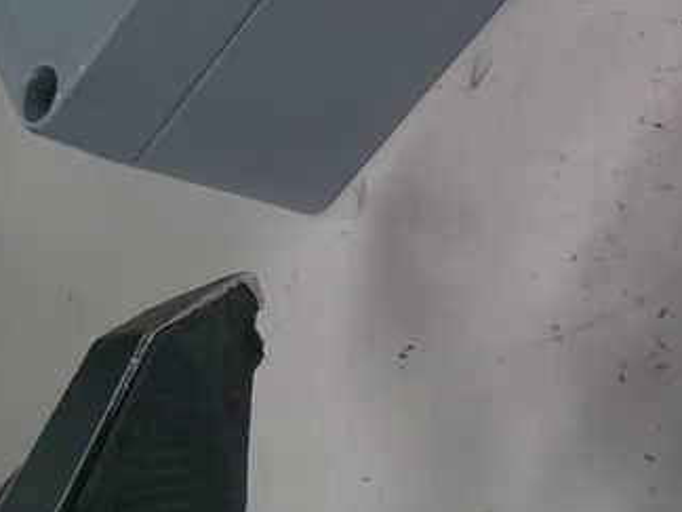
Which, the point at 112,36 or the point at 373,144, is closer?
the point at 112,36

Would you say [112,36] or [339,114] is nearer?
[112,36]

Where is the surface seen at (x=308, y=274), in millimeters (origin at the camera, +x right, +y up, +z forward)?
(-6, -3, 155)

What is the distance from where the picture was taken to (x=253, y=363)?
0.10m

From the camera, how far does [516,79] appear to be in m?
0.14

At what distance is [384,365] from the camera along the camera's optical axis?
14.3 cm

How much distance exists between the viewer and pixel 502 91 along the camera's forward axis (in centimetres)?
13.7

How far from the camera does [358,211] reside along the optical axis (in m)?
0.15

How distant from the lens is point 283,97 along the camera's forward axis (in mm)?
126

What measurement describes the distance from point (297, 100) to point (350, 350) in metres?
0.05

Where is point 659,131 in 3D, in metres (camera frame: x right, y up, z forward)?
(0.048, 0.019, 0.119)

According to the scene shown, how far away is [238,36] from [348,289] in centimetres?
5.3

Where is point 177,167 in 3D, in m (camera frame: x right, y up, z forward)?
(-0.024, 0.013, 0.125)

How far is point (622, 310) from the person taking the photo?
119mm

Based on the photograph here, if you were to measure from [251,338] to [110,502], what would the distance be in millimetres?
35

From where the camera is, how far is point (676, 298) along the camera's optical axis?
114 mm

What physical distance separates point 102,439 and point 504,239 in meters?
0.08

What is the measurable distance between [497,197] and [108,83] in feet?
0.21

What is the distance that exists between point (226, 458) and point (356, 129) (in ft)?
0.22

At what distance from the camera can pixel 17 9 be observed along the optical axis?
115 millimetres
